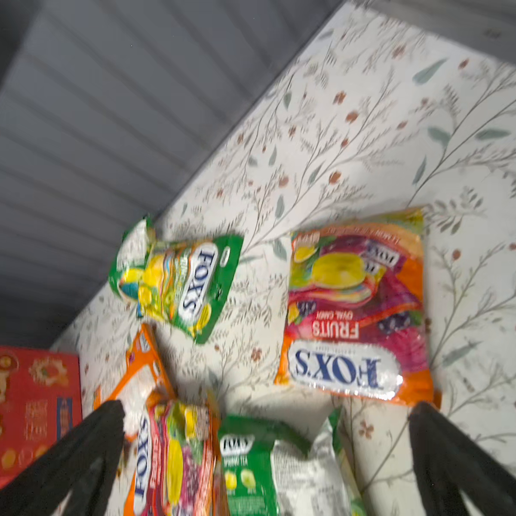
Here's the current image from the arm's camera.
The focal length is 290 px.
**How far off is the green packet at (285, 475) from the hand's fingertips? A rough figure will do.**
About 0.15 m from the green packet at (285, 475).

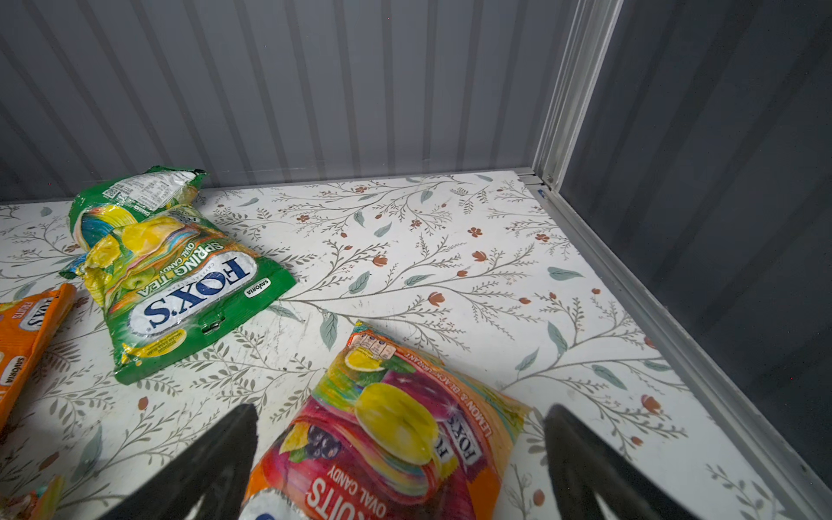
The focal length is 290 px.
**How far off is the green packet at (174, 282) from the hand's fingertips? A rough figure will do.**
About 0.24 m from the green packet at (174, 282).

